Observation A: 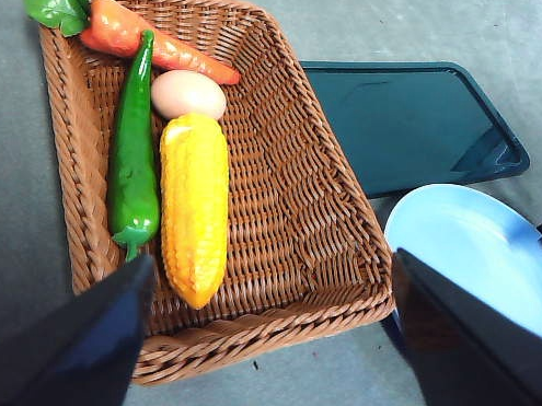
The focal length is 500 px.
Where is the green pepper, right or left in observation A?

Left

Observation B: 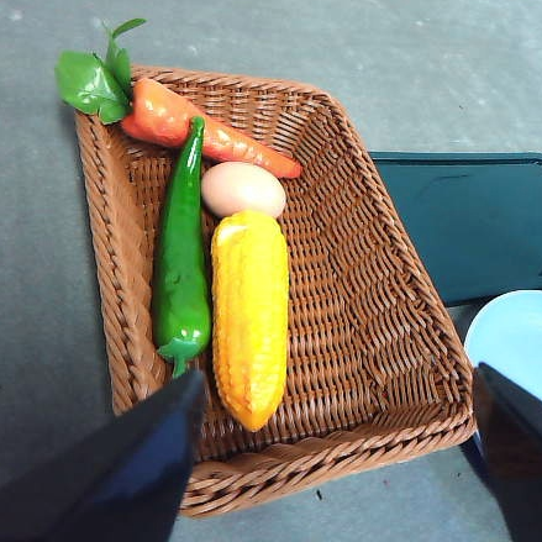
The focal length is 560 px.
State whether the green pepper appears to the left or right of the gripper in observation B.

Left

